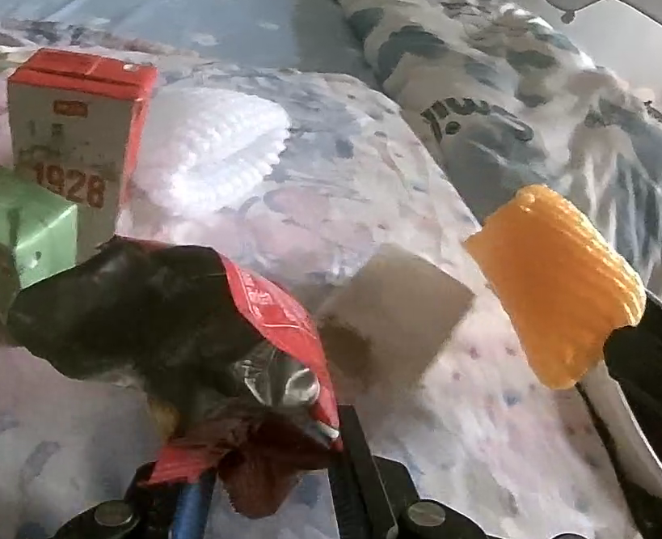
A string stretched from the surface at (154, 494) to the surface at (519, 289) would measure 151 millimeters.
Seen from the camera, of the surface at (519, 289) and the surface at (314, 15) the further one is the surface at (314, 15).
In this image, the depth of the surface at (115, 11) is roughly 577 millimeters.
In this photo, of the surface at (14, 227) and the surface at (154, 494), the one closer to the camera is the surface at (154, 494).
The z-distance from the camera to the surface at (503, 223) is 186 millimeters.
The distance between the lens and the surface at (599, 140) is 496 millimeters.
